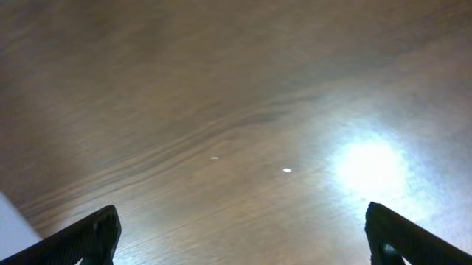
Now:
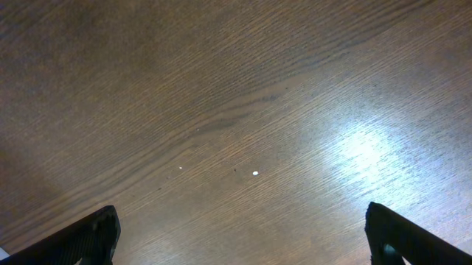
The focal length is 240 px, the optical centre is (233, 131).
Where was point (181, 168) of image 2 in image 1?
[215, 158]
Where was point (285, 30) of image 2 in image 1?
[336, 33]
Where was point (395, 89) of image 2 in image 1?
[433, 101]
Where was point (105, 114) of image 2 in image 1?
[149, 97]
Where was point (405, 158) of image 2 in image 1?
[433, 170]
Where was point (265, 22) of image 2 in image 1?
[318, 23]
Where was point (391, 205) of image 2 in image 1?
[414, 215]
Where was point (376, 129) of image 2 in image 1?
[410, 139]
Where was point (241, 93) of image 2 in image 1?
[285, 90]
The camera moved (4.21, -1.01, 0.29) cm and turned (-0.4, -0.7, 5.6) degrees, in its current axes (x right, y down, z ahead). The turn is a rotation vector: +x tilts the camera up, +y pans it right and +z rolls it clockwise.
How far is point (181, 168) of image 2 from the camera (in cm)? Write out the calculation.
In image 1: (215, 158)
Lens distortion: small
Without the rotation = (215, 158) rotated by (0.4, 0.7, -5.6) degrees = (221, 158)
Parallax in x = 221 - 181 = 40 px
Pixels from centre = 221 - 233 = -12 px
Depth = (focal length × move right - pixels from centre × move ahead) / parallax = (240 × 4.21 - (-12) × 0.29) / 40 = (1010.4 - (-3.48)) / 40 = 1013.88 / 40 = 25.3 cm
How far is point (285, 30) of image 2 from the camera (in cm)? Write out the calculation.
In image 1: (336, 33)
Lens distortion: small
Without the rotation = (336, 33) rotated by (0.4, 0.7, -5.6) degrees = (330, 21)
Parallax in x = 330 - 285 = 45 px
Pixels from centre = 330 - 233 = 97 px
Depth = (focal length × move right - pixels from centre × move ahead) / parallax = (240 × 4.21 - 97 × 0.29) / 45 = (1010.4 - 28.13) / 45 = 982.27 / 45 = 21.8 cm
